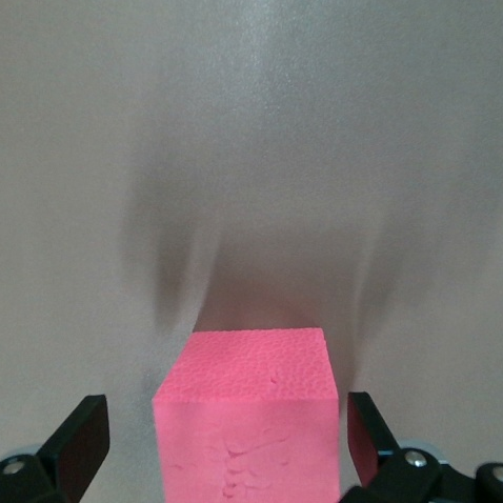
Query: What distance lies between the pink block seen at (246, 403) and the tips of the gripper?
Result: 0.043 m
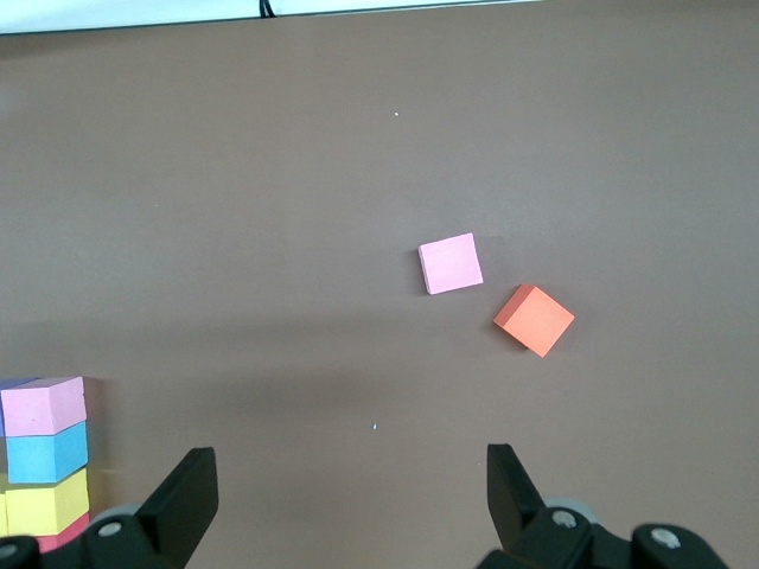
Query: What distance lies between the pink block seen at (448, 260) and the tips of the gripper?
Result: 0.395 m
